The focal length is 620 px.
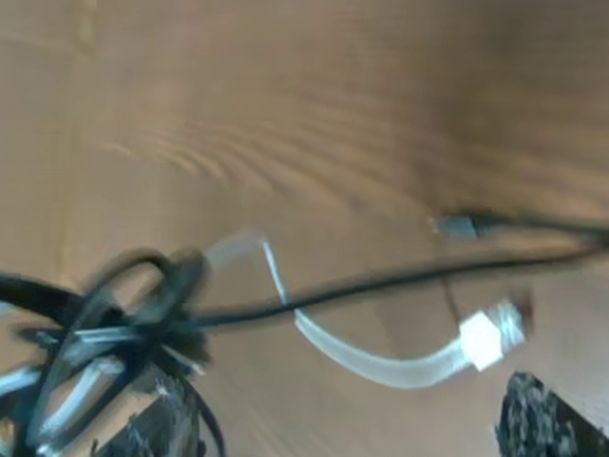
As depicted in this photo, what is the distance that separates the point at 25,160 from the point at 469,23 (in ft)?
2.554

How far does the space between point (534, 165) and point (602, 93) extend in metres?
0.042

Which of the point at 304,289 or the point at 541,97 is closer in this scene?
the point at 541,97

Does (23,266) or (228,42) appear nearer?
(228,42)

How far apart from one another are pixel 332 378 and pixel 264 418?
8.8 cm

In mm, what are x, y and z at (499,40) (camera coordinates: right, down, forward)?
(94, -90, 288)

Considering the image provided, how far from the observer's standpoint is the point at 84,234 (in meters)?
0.855

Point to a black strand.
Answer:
(359, 289)

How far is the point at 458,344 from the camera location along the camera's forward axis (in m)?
0.298

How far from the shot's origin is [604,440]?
7.7 cm

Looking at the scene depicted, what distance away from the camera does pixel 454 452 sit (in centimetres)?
29.6

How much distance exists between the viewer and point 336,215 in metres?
0.385

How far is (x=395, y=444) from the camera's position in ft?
1.079

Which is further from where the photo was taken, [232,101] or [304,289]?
[232,101]

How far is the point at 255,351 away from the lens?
457mm

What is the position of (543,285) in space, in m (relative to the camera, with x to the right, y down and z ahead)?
(0.103, 0.024, 0.260)

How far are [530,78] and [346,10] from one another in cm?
15.9

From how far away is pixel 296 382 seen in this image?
0.410 m
